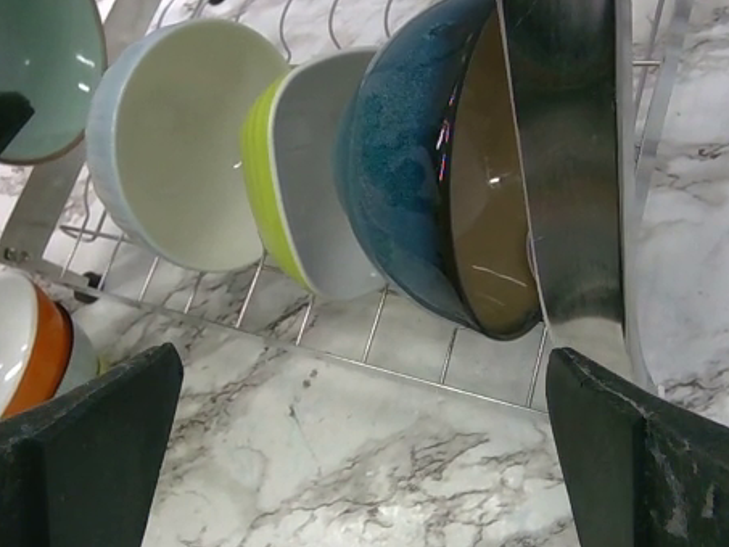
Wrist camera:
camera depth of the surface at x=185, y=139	30 centimeters
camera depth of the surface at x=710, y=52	31 centimeters
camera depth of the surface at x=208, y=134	31 centimeters
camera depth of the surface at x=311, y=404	34 centimeters
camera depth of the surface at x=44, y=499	9 centimeters
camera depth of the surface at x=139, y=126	28 centimeters
